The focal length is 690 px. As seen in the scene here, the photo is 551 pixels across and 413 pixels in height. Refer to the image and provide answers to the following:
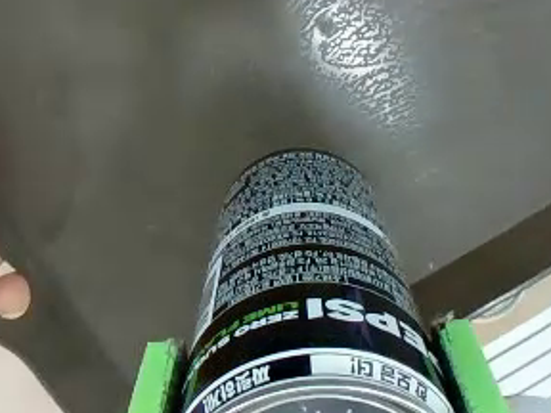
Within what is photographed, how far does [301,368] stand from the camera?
0.374 ft

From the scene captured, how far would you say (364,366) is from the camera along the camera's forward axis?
0.115m

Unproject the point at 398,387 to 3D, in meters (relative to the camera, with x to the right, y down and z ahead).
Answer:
(0.020, 0.030, 0.112)

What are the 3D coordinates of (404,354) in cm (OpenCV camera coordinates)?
(2.3, 2.7, 12.3)

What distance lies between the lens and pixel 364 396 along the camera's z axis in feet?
0.361

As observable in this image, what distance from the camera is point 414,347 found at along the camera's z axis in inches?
5.02

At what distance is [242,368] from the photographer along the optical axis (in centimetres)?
11.9

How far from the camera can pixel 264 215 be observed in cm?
18.2

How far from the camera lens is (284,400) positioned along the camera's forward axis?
0.360 ft

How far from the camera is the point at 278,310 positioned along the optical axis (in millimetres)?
134

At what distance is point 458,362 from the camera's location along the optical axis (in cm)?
12.9
